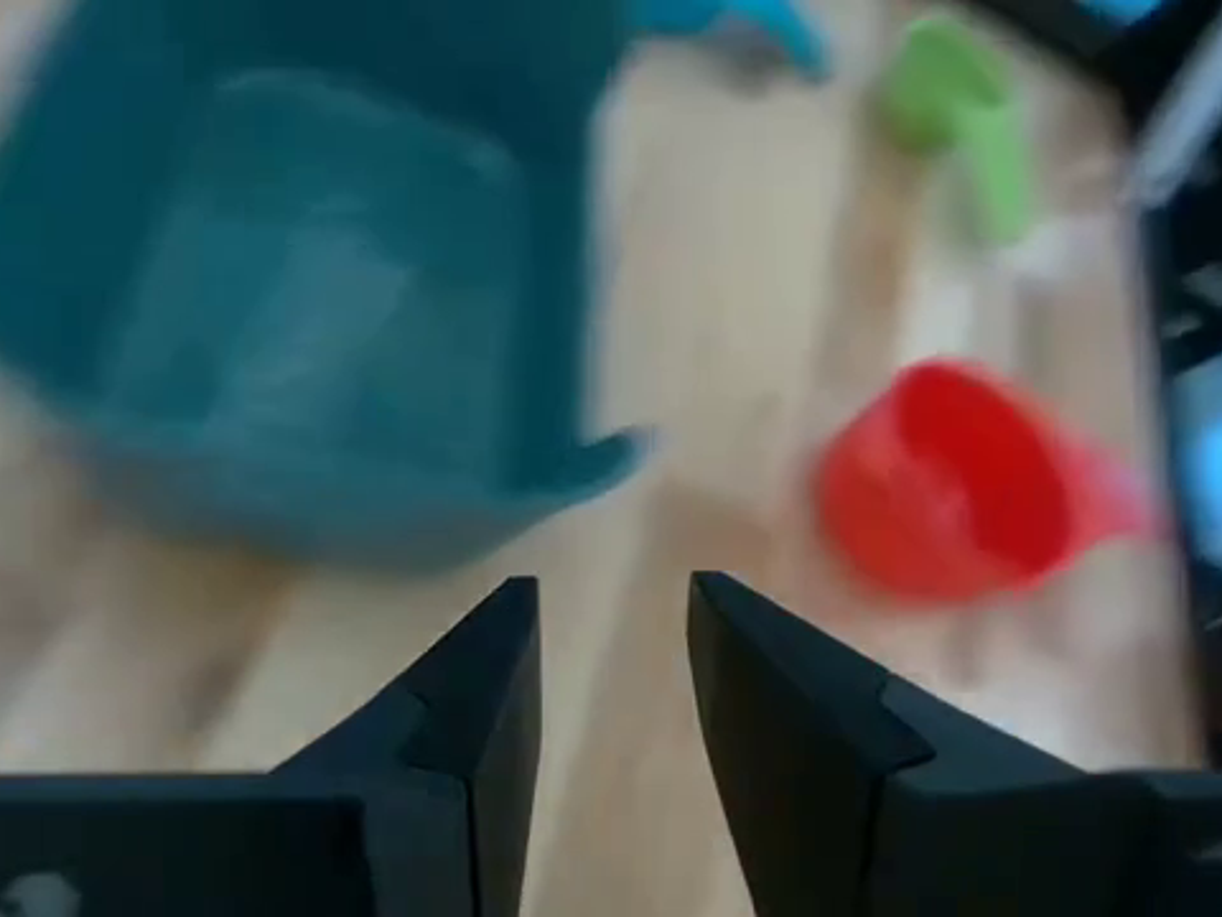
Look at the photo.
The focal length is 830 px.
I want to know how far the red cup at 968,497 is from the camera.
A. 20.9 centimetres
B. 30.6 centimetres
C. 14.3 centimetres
B
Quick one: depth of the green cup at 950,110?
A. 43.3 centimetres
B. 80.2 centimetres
A
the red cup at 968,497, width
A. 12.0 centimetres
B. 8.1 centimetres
B
